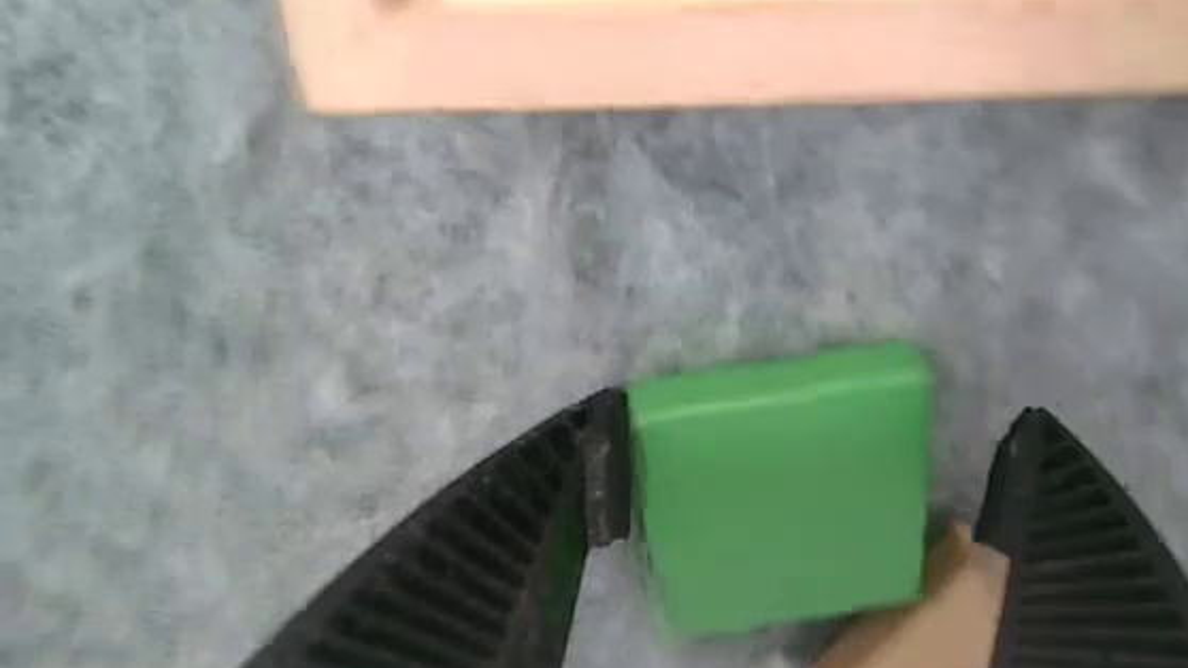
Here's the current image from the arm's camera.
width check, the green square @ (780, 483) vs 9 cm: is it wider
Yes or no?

no

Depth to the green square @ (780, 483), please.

11.7 cm

